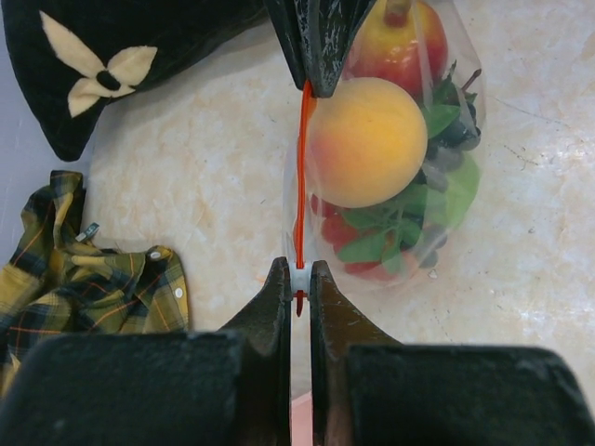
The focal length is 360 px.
between the food located at 367,140 and the spot at 177,118 which is further from camera
Format: JSON
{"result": "spot at 177,118"}
Estimate depth: the spot at 129,33. Answer in cm. Format: JSON
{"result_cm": 41.8}
how about the spot at 187,262, is it farther than 80 cm from the camera
Format: JSON
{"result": false}
How much distance separates the camera from the spot at 257,334 in cm? Format: JSON
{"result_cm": 7.8}
What's the z-distance of the spot at 249,314 from the camera in cm? Format: JSON
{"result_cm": 9.1}
For my depth test, please say which of the spot at 248,309 and the spot at 530,97 is the farther object. Format: JSON
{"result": "spot at 530,97"}
